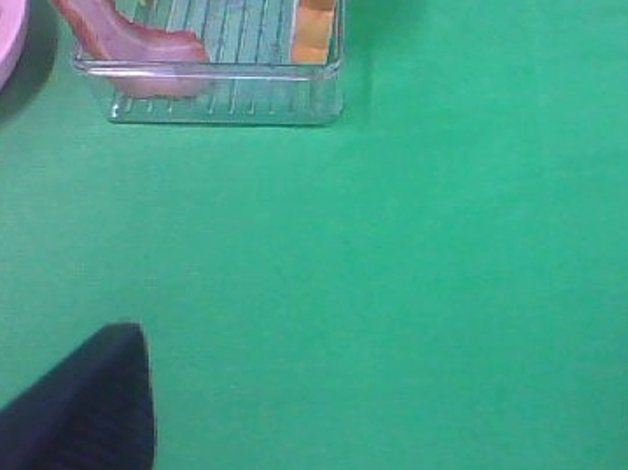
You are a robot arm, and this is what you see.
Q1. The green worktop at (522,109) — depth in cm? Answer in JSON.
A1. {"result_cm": 46.8}

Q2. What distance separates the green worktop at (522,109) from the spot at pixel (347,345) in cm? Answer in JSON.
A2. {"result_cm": 17.0}

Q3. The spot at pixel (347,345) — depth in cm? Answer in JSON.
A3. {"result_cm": 39.4}

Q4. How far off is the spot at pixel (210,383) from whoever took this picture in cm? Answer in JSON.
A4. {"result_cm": 38.7}

